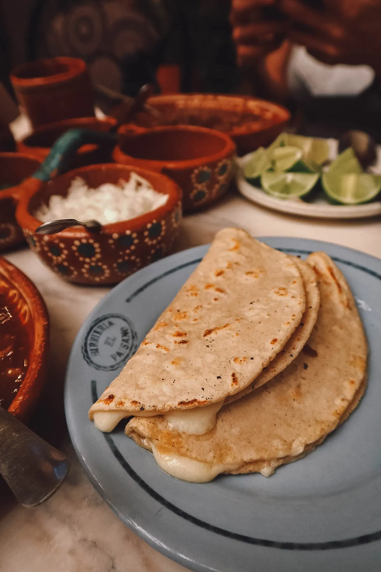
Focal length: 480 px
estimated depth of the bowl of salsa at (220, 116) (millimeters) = 543
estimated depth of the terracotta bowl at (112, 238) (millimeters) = 309
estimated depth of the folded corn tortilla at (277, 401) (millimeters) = 253
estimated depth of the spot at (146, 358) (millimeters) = 263
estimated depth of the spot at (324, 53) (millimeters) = 558
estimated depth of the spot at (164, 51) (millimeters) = 802
